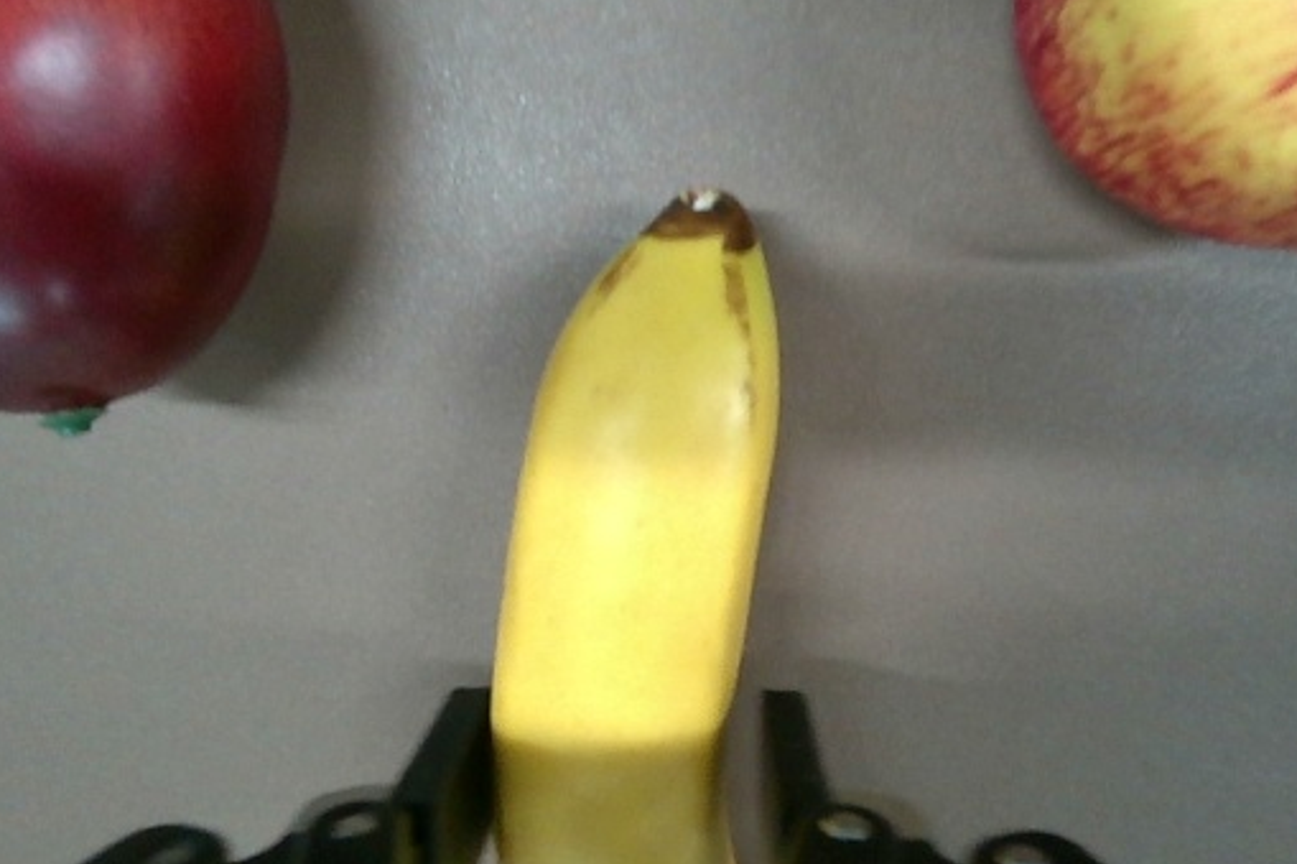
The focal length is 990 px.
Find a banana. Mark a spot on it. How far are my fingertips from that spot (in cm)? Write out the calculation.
Where the fingertips would meet: at (623, 779), depth ≈ 16.4 cm
Banana: at (640, 498), depth ≈ 13.6 cm
Ahead = object depth - fingertip depth = 13.6 - 16.4 = -2.8 cm
Right of the fingertips ≈ 0.4 cm
Down from the fingertips ≈ -5.0 cm
Straight-line distance = √(ahead² + right² + down²) = √((-2.8)² + 0.4² + (-5.0)²) = 5.7 cm
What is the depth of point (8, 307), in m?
0.12
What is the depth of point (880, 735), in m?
0.17
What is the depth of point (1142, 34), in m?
0.10
